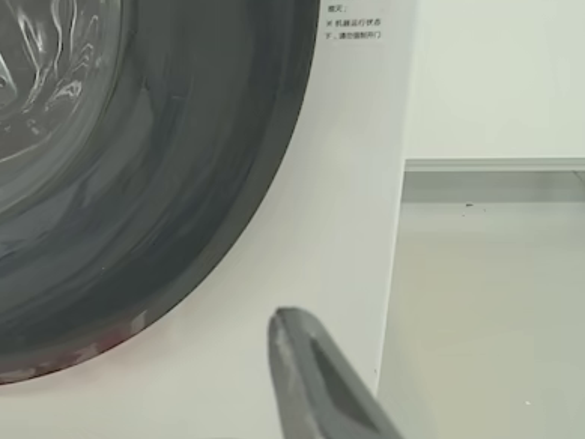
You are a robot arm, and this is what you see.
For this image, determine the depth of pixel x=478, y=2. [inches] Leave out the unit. 42.0
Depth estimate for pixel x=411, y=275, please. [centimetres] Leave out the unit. 103.8
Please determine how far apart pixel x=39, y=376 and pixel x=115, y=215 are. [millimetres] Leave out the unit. 150
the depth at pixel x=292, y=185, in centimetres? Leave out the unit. 44.9
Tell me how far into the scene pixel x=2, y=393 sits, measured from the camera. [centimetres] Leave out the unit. 49.0
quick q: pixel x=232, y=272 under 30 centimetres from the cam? No
